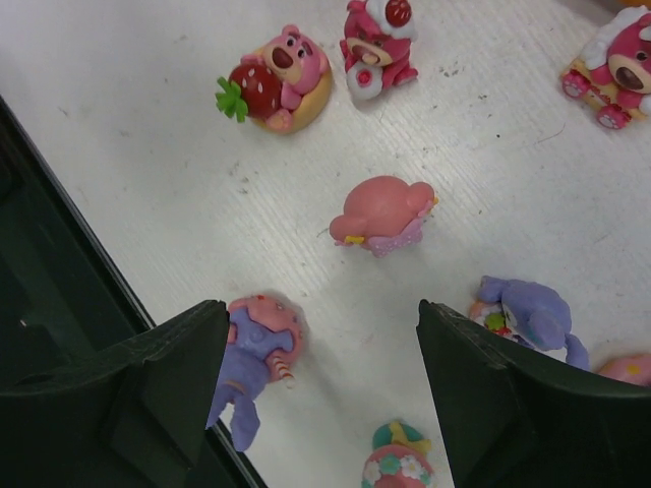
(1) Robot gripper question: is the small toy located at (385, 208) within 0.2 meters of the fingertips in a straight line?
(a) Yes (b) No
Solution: a
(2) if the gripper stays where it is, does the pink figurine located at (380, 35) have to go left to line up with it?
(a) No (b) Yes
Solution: b
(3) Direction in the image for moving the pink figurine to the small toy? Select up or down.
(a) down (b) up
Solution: a
